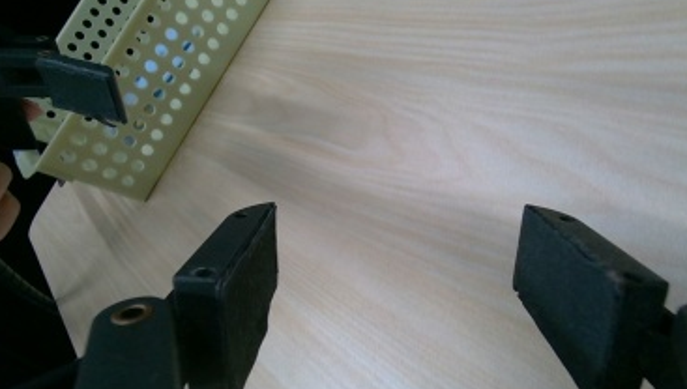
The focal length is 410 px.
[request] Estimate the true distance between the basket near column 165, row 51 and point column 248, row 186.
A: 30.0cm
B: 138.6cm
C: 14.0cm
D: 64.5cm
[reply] C
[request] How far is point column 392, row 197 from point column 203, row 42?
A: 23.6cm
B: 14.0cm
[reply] A
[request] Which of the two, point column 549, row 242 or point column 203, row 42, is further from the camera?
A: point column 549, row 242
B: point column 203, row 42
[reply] B
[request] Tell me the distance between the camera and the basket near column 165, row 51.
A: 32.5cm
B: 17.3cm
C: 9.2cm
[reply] A
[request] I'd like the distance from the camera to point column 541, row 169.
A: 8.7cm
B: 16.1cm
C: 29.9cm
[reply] B
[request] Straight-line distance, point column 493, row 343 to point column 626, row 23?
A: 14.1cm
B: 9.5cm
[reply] A
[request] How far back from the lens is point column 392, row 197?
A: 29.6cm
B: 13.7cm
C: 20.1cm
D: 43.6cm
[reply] C
